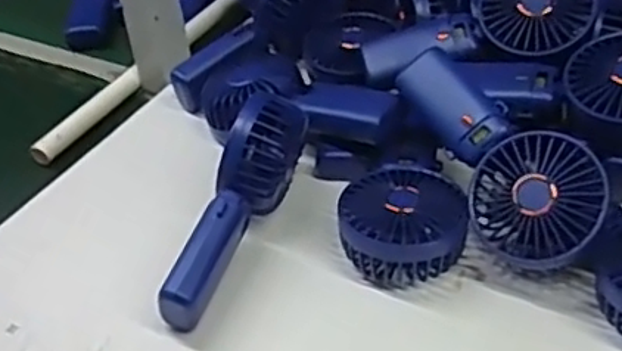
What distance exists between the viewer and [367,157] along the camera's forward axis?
24.87 inches

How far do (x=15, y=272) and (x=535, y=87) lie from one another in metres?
0.398

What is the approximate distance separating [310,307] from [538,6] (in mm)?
291

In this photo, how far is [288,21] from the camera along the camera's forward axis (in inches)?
29.56

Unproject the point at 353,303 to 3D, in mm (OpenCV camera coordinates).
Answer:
(28, 84, 547)

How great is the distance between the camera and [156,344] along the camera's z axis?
1.755ft

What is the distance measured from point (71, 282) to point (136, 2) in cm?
26.9

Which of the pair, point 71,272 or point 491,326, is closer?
point 491,326

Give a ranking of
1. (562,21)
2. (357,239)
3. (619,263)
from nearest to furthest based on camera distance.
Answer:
(619,263) < (357,239) < (562,21)

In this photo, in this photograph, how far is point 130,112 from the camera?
0.756 metres

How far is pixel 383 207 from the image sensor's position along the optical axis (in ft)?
1.832

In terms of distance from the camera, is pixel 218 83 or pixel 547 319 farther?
pixel 218 83

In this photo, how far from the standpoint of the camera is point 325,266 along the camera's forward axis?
0.570 metres

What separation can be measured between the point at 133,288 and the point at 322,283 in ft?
0.433

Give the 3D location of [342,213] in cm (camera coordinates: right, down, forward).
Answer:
(2.2, 2.6, 57.0)

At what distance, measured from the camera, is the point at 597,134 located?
0.586m

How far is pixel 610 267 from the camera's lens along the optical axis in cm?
50.9

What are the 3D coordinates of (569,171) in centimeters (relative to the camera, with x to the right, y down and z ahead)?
(16.5, -0.2, 52.6)

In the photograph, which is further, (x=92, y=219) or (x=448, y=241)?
(x=92, y=219)

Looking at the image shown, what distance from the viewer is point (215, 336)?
538 millimetres

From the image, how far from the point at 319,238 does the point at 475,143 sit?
12.8 centimetres

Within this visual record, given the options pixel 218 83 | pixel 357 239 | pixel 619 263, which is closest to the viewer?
pixel 619 263

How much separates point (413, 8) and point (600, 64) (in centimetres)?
17.6
